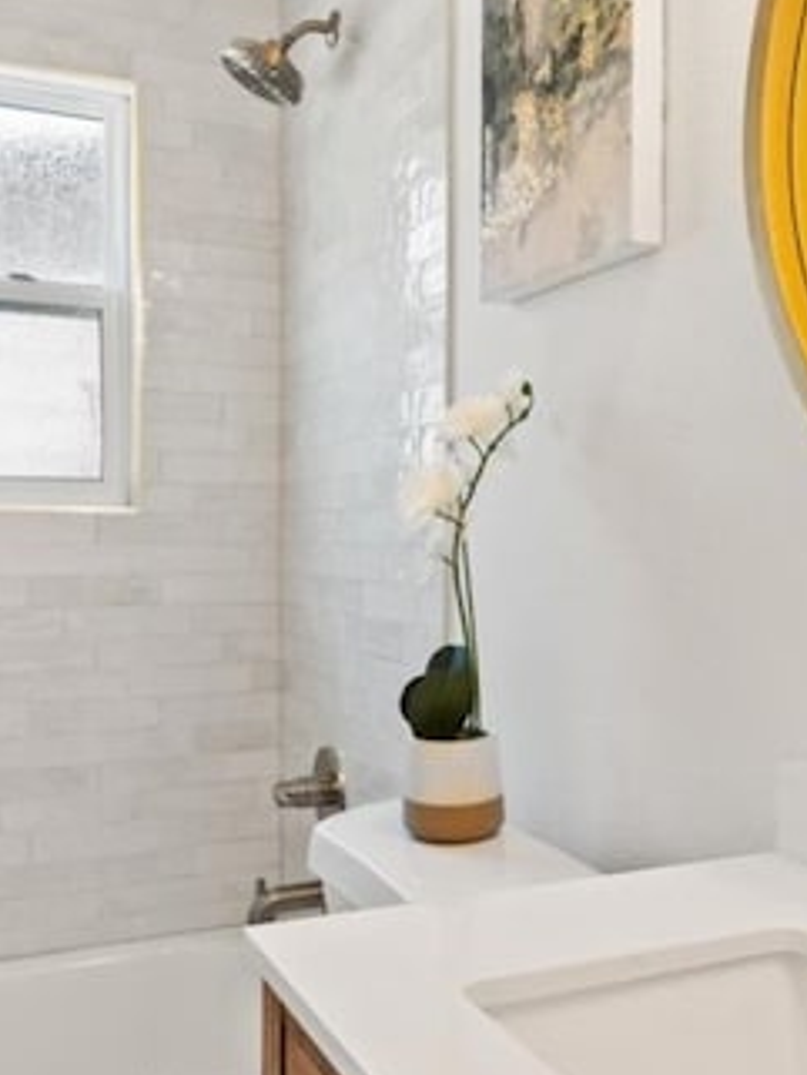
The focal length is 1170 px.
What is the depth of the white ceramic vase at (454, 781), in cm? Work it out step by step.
Opposite edges: (465, 736), (464, 845)
Actual span ≈ 12.9 cm
Apparent span = sqrt((465 - 464)^2 + (845 - 736)^2) = 109 px
Depth = focal length * actual span / apparent span = 1170 * 12.9 / 109 = 138.5 cm
